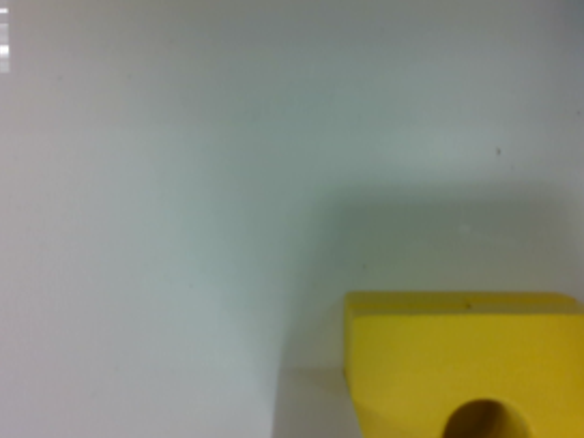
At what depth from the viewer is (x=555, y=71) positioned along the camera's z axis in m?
0.15

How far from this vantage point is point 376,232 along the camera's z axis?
0.15 meters

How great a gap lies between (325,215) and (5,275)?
0.08 meters

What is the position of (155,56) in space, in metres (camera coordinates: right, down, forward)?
(-0.032, -0.038, 0.154)

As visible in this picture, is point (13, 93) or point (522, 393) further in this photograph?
point (13, 93)

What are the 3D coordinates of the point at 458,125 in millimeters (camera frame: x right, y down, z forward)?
(39, -22, 154)

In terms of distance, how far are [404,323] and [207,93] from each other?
7.1cm

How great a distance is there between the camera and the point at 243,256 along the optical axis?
0.15 metres

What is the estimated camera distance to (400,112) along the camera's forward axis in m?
0.15

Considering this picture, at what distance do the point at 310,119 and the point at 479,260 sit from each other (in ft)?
0.17

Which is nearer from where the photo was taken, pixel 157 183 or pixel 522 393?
pixel 522 393

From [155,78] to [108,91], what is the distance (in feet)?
0.04

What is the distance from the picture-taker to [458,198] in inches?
6.06

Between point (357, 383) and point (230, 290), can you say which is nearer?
point (357, 383)

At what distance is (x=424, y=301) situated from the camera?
5.65 inches

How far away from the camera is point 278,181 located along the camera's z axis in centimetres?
15.4

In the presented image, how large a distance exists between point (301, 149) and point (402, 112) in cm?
2.5

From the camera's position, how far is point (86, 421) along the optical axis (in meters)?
0.16

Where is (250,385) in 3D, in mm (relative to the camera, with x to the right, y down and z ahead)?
(-10, 39, 156)

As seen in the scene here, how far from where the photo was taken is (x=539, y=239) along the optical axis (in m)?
0.15

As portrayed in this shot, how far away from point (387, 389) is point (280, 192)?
0.174 ft
